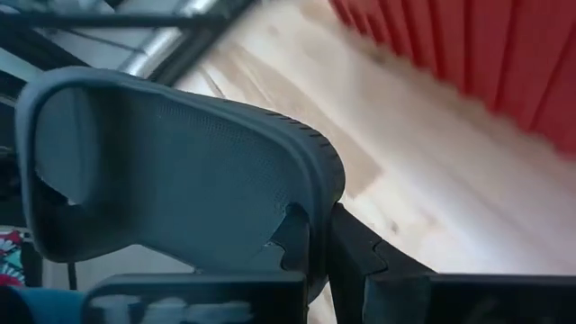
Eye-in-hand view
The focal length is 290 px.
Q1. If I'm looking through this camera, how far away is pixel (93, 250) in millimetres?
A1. Pixel (93, 250) lies at roughly 173 millimeters from the camera.

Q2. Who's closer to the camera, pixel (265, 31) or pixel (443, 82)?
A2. From the camera's viewpoint, the closer of pixel (265, 31) and pixel (443, 82) is pixel (443, 82).

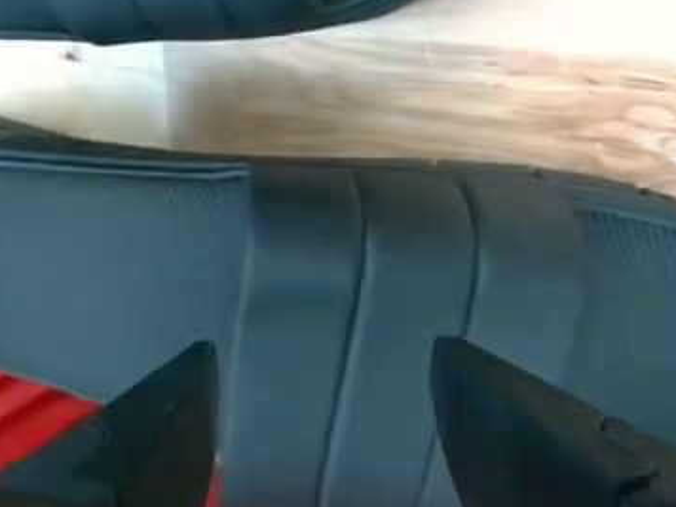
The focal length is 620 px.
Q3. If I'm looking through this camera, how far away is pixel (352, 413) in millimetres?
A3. Pixel (352, 413) lies at roughly 134 millimeters from the camera.

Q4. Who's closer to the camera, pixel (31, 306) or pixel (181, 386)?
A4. From the camera's viewpoint, the closer of pixel (31, 306) and pixel (181, 386) is pixel (181, 386).

